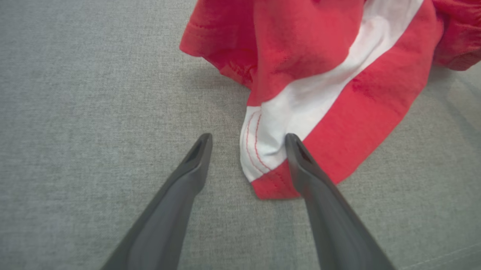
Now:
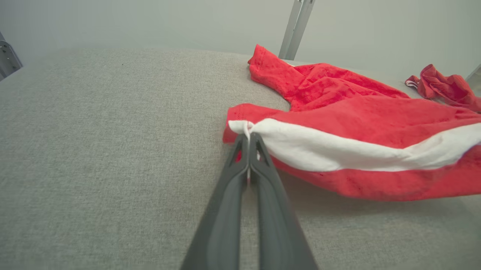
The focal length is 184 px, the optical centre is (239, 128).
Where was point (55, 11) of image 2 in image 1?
out of view
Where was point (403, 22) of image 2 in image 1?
out of view
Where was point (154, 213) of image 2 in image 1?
[114, 120]
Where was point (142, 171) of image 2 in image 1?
[101, 75]
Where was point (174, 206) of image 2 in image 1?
[140, 113]
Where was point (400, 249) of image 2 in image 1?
[427, 173]
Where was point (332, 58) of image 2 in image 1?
out of view
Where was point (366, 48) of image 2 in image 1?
out of view
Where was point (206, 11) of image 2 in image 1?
out of view
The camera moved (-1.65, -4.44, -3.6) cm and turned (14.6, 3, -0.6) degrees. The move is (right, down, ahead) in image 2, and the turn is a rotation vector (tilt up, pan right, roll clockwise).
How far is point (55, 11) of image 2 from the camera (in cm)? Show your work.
Same point in image 1: out of view, so can't triangulate
Depth ≈ 52.6 cm
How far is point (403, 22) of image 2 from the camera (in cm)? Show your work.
Same point in image 1: out of view, so can't triangulate
Depth ≈ 70.2 cm
